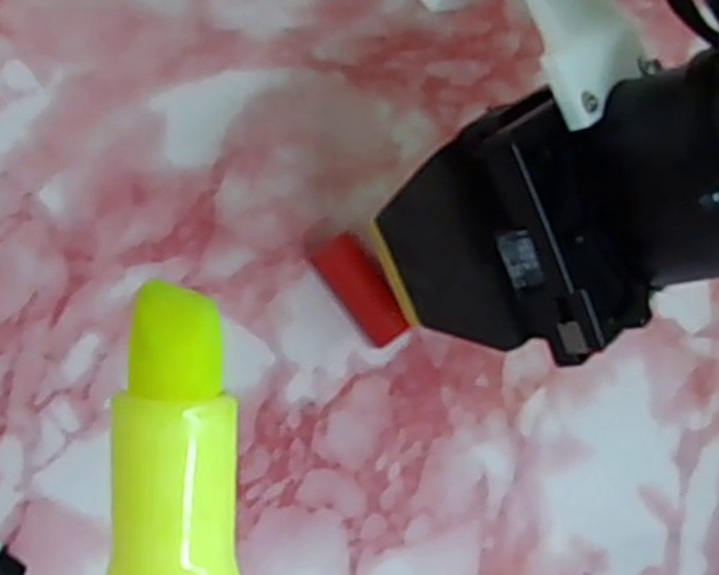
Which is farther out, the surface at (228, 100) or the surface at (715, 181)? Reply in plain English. Looking at the surface at (228, 100) and the surface at (715, 181), the one further back is the surface at (228, 100).
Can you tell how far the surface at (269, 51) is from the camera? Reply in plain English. The surface at (269, 51) is at a depth of 34.7 centimeters.
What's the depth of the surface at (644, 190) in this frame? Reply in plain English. From the lens, the surface at (644, 190) is about 23.2 centimeters away.
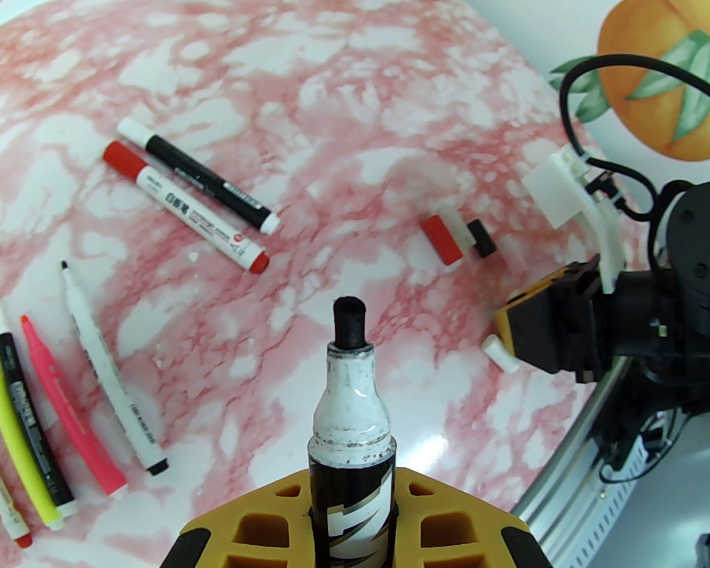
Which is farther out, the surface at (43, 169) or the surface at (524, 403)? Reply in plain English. Looking at the surface at (43, 169) and the surface at (524, 403), the one further back is the surface at (524, 403).
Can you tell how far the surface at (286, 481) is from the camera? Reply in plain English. The surface at (286, 481) is at a depth of 8.1 centimeters.
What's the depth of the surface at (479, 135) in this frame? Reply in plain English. From the lens, the surface at (479, 135) is about 38.3 centimeters away.
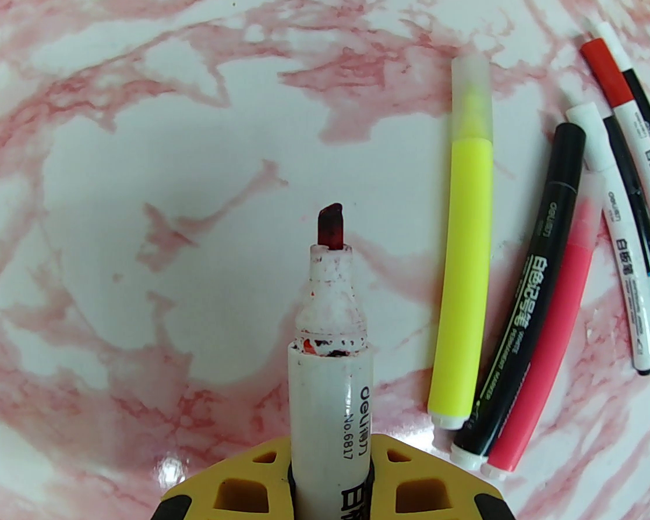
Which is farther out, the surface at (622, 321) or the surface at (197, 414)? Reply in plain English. Looking at the surface at (622, 321) and the surface at (197, 414), the one further back is the surface at (622, 321).
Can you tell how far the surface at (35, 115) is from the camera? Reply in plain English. The surface at (35, 115) is at a depth of 10.3 centimeters.
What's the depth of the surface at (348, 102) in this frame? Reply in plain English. From the lens, the surface at (348, 102) is about 12.6 centimeters away.
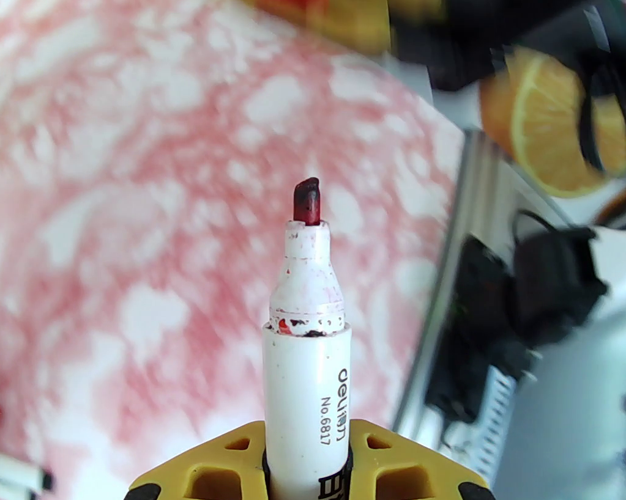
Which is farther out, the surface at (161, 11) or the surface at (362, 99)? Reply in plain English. Looking at the surface at (161, 11) and the surface at (362, 99), the one further back is the surface at (362, 99).
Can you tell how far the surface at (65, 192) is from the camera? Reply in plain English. The surface at (65, 192) is at a depth of 25.7 centimeters.
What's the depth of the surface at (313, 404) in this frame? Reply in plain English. From the lens, the surface at (313, 404) is about 6.3 centimeters away.
